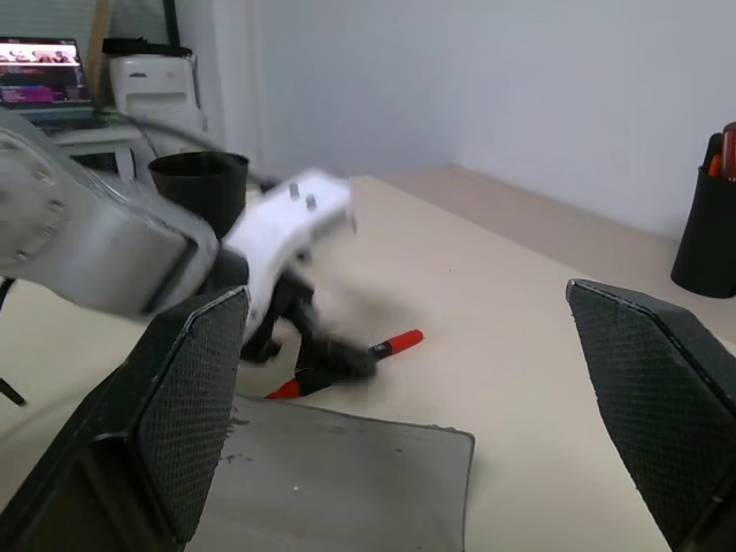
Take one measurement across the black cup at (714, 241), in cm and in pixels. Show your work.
Real span ≈ 11.3 cm
Edge pixels: (700, 293), (731, 181)
Span in pixels = sqrt((731 - 700)^2 + (293 - 181)^2) = 116 px
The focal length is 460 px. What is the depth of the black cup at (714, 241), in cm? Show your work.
Distance = focal length * real span / span in pixels = 460 * 11.3 / 116 = 44.8 cm
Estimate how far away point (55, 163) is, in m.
0.17
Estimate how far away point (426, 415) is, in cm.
28.2
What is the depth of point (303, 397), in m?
0.29
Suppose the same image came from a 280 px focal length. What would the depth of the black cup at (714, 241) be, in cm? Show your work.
Distance = focal length * real span / span in pixels = 280 * 11.3 / 116 = 27.3 cm
